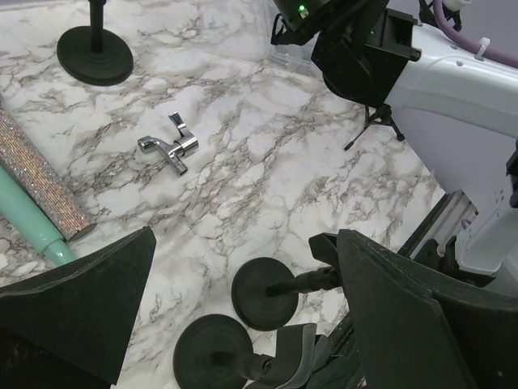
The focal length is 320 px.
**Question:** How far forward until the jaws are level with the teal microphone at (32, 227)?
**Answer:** It's 129 mm.

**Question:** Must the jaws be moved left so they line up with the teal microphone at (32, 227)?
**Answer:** yes

